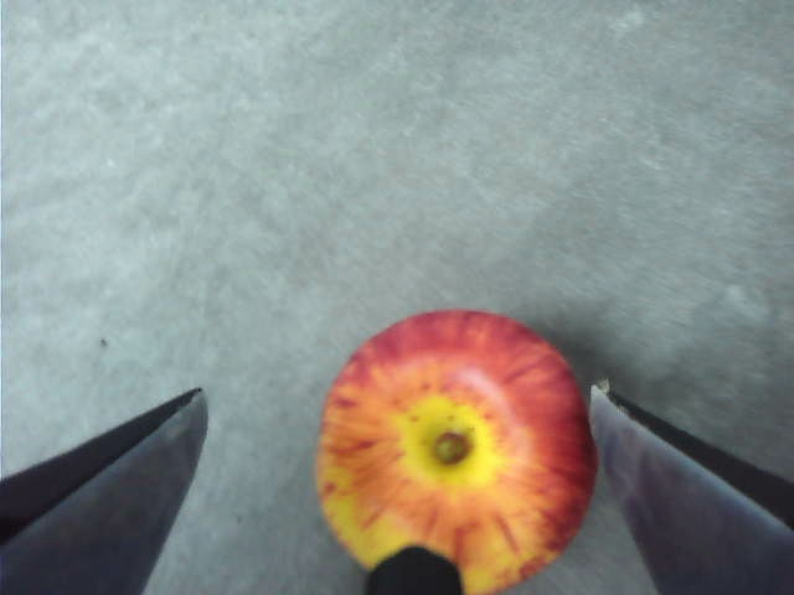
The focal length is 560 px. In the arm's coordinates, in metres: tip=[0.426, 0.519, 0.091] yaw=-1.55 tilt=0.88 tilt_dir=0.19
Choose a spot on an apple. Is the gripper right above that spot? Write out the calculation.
Apple: at (454, 446)
Spot straight below the gripper: (406, 403)
Gap right in the picture: about 0.011 m
Gap up in the picture: about -0.011 m
Picture right, in the arm's axes = (cos(yaw), sin(yaw)) = (cos(-1.55), sin(-1.55)) = (0.021, -1.000)
Picture up, in the arm's axes = (-sin(yaw), cos(yaw)) = (1.000, 0.021)
Move = gap right * picture right + gap up * picture up = 0.011 * (0.021, -1.000) + (-0.011) * (1.000, 0.021) = (-0.011, -0.011) m
New position = tip + move = (0.426, 0.519) + (-0.011, -0.011) = (0.415, 0.508) m
Distance to move = sqrt((-0.011)^2 + (-0.011)^2) = 0.016 m
Lined up (within 0.02 m)? 0.016 < 0.02, so yes
